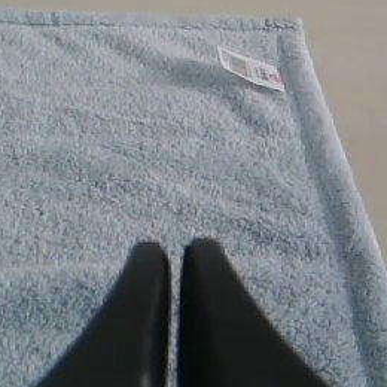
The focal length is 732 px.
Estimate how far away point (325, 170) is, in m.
0.404
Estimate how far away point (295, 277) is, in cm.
34.1
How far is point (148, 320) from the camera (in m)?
0.089
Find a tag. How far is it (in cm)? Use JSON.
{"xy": [252, 69], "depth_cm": 48.5}
